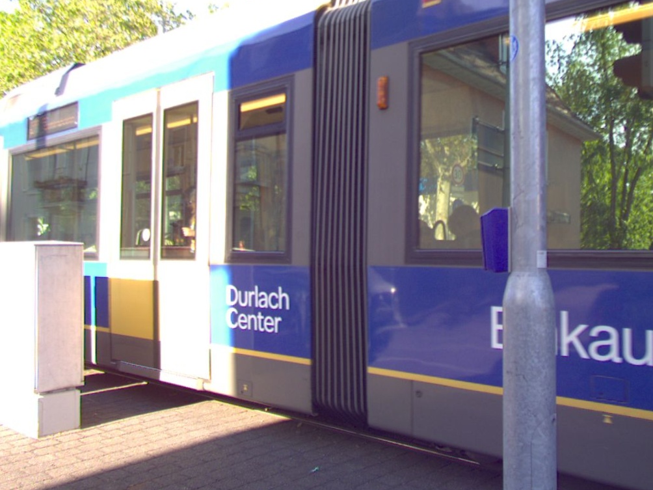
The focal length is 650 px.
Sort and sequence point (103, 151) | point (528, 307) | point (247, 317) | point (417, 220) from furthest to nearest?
point (103, 151) > point (247, 317) > point (417, 220) > point (528, 307)

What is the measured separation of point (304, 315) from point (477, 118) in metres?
2.71

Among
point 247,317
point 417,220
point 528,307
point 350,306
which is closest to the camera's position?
point 528,307

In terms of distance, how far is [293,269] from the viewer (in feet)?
14.3

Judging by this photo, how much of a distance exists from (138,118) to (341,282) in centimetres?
285

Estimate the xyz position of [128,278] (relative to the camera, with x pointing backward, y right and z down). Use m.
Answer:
(-5.92, -1.77, 0.29)

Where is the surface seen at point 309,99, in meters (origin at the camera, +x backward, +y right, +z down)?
(-4.42, -0.12, -0.97)

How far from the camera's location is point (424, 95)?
244 inches

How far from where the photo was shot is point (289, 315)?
4.34m

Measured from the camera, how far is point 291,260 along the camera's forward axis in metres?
4.44

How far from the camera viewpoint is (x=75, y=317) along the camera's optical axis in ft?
16.3

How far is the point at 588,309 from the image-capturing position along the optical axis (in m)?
2.95

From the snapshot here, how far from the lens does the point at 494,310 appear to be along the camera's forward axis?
3.29 m

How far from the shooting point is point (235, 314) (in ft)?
15.8

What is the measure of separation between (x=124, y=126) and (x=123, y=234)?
97 centimetres

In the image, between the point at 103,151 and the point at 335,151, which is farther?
the point at 103,151

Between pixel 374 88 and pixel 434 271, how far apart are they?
1.24m

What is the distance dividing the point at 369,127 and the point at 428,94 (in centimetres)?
251

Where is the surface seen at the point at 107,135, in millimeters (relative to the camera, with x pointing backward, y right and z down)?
(-6332, -2101, -1028)

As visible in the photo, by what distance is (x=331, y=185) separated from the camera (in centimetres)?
410

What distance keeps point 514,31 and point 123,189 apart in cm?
454

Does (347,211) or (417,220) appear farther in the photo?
(417,220)

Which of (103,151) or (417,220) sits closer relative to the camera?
(417,220)
